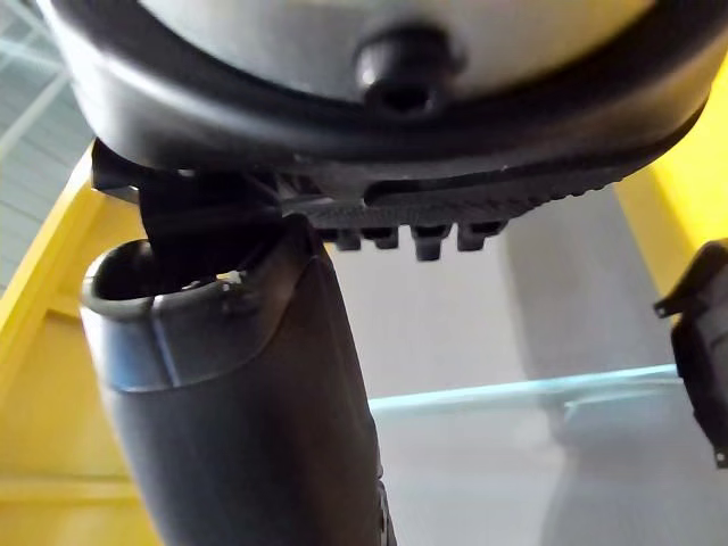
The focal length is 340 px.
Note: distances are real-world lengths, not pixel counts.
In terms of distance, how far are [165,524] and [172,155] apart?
0.067 meters

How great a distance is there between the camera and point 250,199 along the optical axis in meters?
0.068

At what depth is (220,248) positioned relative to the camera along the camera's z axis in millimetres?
70

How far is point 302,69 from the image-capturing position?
0.052m

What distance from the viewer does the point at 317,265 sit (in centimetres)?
7.3

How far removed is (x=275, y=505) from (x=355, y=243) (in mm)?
77

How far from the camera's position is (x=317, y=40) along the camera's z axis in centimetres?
4.9

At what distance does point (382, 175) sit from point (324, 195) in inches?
0.65

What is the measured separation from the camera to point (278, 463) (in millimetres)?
60

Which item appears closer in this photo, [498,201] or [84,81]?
[84,81]

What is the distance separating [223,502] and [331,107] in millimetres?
70

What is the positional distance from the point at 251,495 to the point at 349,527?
1.18 inches

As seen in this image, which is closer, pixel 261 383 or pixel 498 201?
pixel 261 383

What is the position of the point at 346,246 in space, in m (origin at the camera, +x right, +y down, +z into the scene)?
(-0.009, -0.011, 0.118)

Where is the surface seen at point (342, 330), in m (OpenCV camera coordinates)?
(-0.006, 0.012, 0.076)

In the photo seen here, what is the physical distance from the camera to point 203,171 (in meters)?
0.065

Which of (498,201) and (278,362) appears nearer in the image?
(278,362)

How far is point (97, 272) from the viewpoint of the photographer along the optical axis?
0.068 meters

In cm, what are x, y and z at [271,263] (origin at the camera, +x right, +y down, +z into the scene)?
(-1.8, -0.3, 6.1)

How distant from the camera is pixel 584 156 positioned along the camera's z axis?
0.062m
